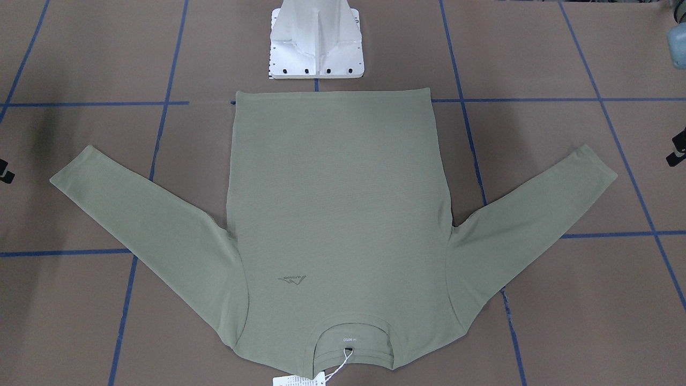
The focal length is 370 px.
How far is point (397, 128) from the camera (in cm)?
97.1
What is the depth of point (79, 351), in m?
0.724
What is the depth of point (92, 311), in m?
0.752
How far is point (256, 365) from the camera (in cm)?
72.6
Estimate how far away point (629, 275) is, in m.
0.841
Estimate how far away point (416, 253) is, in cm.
83.2
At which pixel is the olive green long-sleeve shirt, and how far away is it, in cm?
(339, 215), 86.0 cm
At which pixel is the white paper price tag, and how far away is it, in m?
(319, 379), 0.714 m
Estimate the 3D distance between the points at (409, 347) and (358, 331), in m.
0.107
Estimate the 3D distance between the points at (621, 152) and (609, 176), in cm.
9.8
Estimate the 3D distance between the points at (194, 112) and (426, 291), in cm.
72.9
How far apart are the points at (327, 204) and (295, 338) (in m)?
0.299
